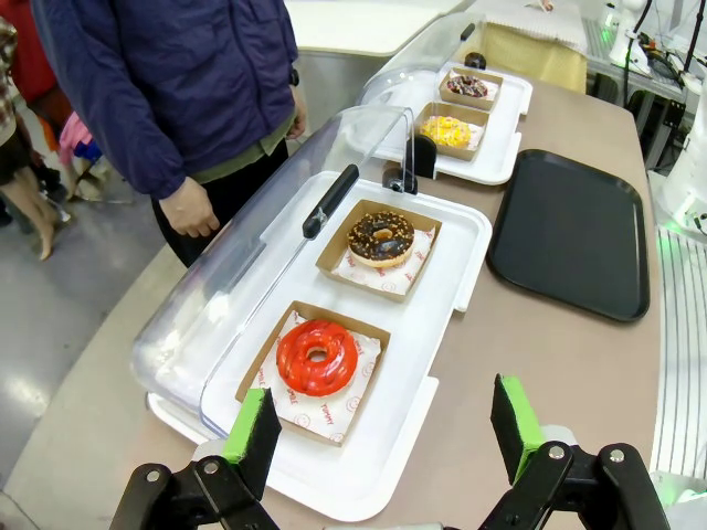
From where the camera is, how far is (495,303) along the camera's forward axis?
508mm

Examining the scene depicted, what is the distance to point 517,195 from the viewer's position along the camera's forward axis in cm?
63.4

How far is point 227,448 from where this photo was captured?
0.370 feet

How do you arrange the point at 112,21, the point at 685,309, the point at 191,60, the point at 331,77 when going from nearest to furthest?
the point at 112,21 < the point at 191,60 < the point at 685,309 < the point at 331,77

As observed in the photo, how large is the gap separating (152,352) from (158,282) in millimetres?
1656

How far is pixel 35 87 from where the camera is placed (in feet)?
5.20

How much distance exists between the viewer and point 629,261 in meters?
0.54

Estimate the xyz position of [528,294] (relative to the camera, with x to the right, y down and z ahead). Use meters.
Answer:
(0.239, 0.032, 0.512)

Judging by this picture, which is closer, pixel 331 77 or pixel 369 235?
pixel 369 235

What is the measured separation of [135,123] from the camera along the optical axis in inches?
20.57

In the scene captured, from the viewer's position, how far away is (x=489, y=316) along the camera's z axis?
19.53 inches

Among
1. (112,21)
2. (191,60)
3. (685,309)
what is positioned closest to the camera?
(112,21)

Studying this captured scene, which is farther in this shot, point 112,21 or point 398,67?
point 398,67

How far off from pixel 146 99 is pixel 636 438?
846 mm

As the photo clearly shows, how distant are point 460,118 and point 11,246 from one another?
9.576ft

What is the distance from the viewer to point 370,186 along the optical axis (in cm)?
63.3

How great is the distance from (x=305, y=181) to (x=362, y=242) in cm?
14.2

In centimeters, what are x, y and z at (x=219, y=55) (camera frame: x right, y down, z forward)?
(-22.5, -36.1, 58.0)

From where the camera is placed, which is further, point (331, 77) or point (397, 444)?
point (331, 77)

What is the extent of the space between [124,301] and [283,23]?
1.55 metres

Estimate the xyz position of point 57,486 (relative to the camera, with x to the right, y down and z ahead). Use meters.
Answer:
(-1.222, 0.891, 1.151)

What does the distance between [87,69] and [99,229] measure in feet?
6.42

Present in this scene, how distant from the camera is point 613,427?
38.5cm
